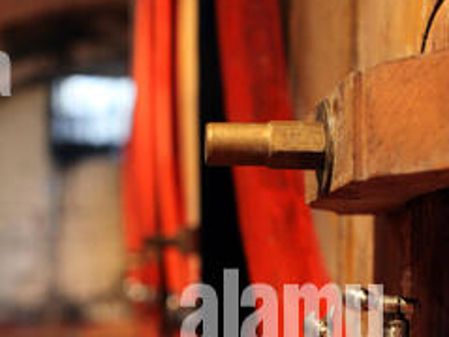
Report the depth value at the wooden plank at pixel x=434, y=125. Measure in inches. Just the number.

30.6

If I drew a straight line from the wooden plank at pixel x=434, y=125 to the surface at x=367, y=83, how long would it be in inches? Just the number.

2.3

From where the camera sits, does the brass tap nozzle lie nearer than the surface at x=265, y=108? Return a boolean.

True

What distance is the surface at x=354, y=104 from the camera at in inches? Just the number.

32.4

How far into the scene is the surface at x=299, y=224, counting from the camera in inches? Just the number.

45.4

